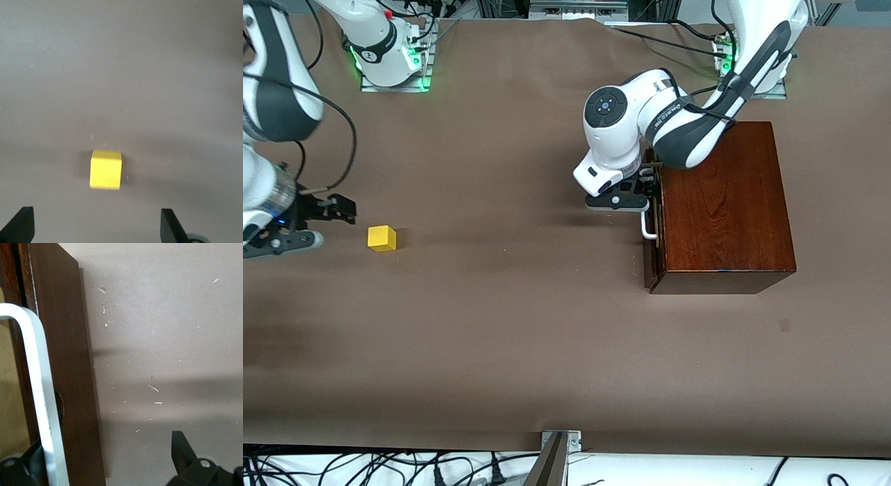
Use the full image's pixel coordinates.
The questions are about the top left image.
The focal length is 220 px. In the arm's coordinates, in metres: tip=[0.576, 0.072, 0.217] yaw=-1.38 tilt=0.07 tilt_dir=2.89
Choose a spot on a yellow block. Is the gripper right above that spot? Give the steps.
Yellow block: at (105, 169)
Spot straight below the gripper: (109, 145)
Offset right in the picture: about -0.005 m
Offset up in the picture: about -0.028 m
Picture right, in the arm's axes = (cos(yaw), sin(yaw)) = (cos(-1.38), sin(-1.38)) = (0.190, -0.982)
Picture up, in the arm's axes = (-sin(yaw), cos(yaw)) = (0.982, 0.190)
Move = offset right * picture right + offset up * picture up = -0.005 * (0.190, -0.982) + (-0.028) * (0.982, 0.190) = (-0.028, 0.000) m
New position = tip + move = (0.576, 0.072) + (-0.028, 0.000) = (0.548, 0.072) m
Distance to move = sqrt((-0.028)^2 + 0.000^2) = 0.028 m
Lined up (within 0.02 m)? 0.028 >= 0.02, so no
